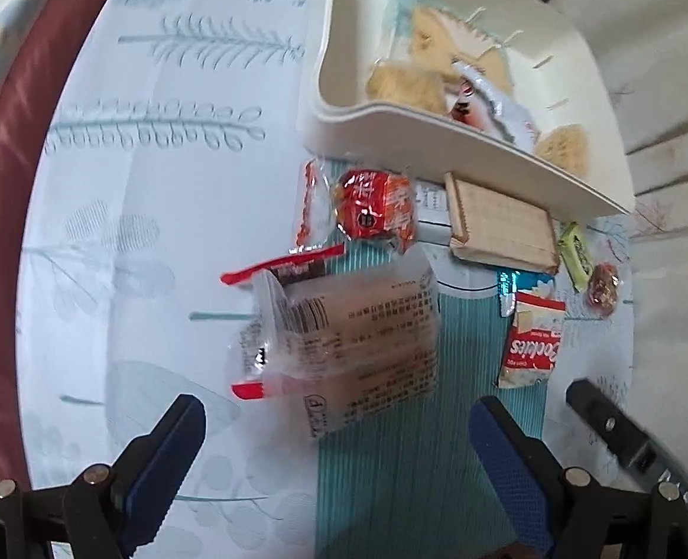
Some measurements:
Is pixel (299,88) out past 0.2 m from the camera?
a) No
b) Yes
b

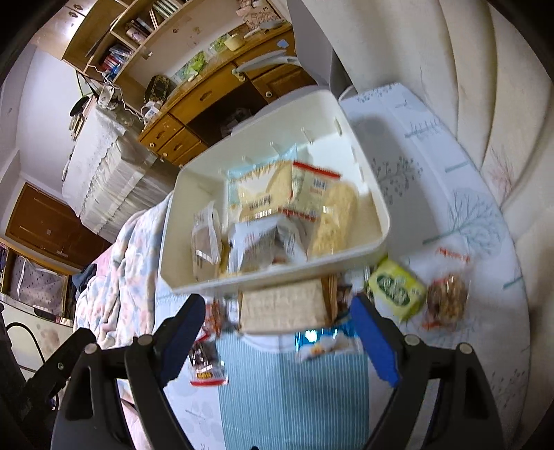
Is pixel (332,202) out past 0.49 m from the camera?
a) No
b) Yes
a

